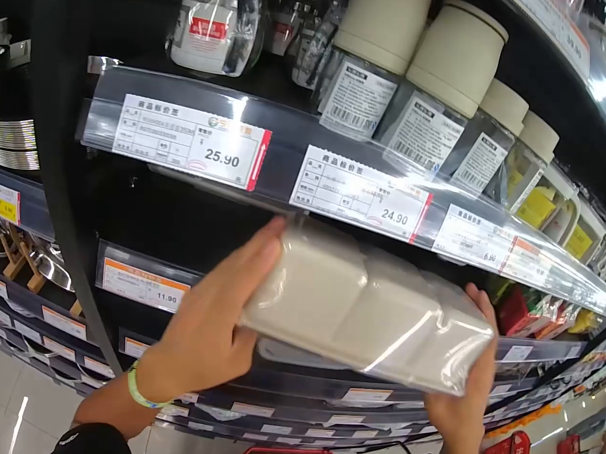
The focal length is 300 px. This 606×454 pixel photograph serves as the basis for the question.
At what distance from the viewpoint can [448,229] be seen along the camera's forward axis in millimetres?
206

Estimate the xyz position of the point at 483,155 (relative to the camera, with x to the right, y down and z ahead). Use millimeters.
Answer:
(138, -52, 189)

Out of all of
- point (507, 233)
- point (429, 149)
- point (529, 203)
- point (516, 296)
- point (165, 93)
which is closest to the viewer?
point (165, 93)

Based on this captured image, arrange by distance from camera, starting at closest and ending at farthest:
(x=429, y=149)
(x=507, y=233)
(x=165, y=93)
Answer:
(x=165, y=93) → (x=429, y=149) → (x=507, y=233)

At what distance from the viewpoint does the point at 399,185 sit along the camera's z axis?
18.9 centimetres

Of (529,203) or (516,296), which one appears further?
(516,296)

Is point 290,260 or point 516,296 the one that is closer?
point 290,260

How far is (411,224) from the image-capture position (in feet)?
0.66

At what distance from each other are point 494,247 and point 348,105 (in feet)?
0.57

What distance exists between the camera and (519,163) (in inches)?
10.43

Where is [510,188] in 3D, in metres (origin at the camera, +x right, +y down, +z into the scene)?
(0.215, -0.038, 0.247)

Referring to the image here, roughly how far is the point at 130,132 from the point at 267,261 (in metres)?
0.12

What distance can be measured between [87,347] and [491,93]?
2.392 feet

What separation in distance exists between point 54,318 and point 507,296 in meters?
0.79

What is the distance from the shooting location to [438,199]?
0.645 feet

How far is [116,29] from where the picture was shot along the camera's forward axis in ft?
0.83

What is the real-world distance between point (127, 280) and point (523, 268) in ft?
1.31

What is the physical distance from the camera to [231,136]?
16.4cm

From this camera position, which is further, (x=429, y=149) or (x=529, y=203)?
(x=529, y=203)

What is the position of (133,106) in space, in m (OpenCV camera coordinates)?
(-0.101, -0.074, 0.147)

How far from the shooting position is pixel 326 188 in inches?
7.20

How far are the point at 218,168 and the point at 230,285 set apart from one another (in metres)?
0.07

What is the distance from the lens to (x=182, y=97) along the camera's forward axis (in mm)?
152
